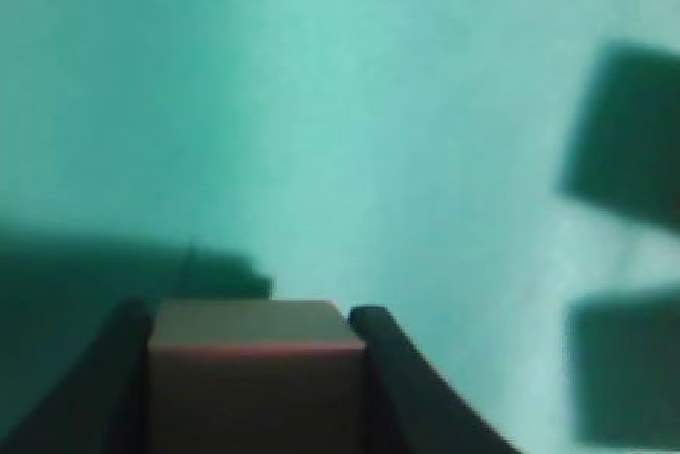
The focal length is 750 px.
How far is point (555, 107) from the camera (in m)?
0.150
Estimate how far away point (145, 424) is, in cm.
10.2
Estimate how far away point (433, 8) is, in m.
0.149
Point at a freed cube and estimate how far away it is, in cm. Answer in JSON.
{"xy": [254, 378], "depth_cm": 10.1}
